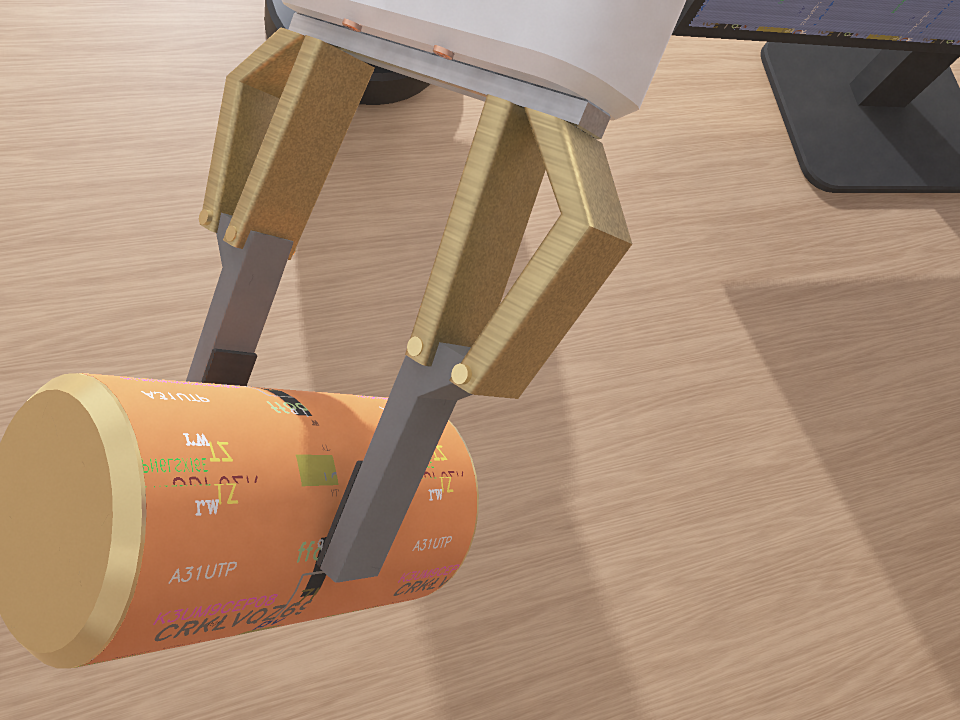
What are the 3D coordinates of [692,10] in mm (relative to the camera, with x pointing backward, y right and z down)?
(-620, 155, -255)

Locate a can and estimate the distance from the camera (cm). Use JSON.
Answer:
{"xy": [199, 514], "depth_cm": 18.4}

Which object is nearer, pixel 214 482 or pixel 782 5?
pixel 214 482

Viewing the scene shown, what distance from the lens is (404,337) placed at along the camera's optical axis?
58.5 cm

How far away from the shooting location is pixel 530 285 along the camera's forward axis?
0.584 ft

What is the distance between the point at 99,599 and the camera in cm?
17.4

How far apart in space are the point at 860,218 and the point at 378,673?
56.1 centimetres

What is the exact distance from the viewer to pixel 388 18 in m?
0.201

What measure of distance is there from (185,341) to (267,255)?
0.323m

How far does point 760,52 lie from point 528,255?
13.75 inches

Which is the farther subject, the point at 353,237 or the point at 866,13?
the point at 866,13

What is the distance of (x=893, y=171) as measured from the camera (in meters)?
0.769

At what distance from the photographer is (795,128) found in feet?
2.482

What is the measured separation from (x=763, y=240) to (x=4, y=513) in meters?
0.630

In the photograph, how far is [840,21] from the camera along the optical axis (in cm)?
65.9

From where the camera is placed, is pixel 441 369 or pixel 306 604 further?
pixel 306 604

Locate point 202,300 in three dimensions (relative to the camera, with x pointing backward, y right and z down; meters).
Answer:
(-0.557, -0.182, -0.039)

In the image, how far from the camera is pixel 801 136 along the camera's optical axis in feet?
2.476
